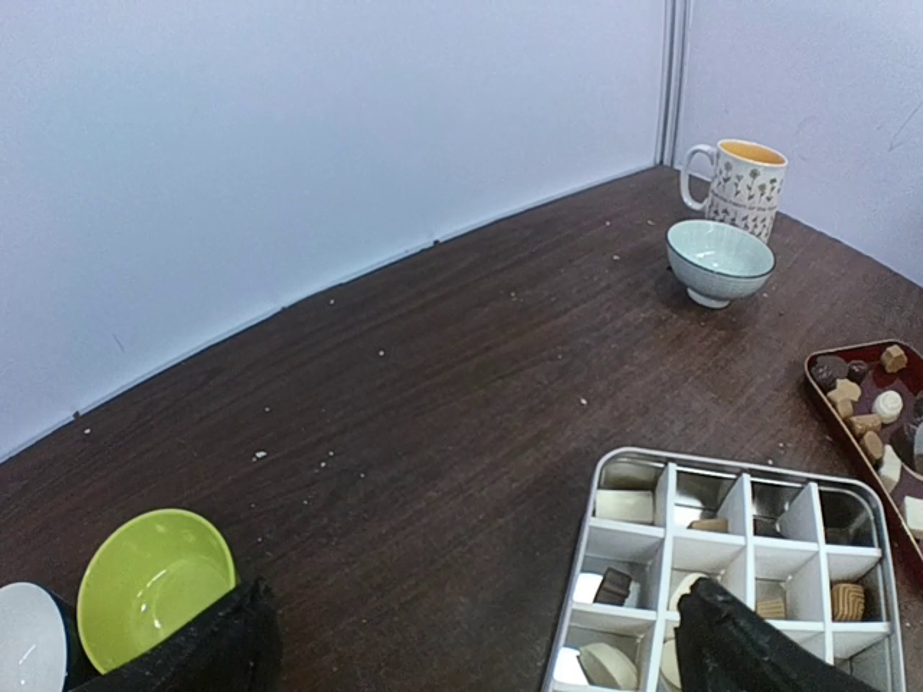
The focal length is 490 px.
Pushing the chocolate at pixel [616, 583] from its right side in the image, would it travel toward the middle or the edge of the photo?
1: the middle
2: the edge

1

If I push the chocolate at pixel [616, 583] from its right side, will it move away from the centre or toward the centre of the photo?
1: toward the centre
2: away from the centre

1

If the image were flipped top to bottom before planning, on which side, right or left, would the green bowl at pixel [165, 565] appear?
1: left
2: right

1

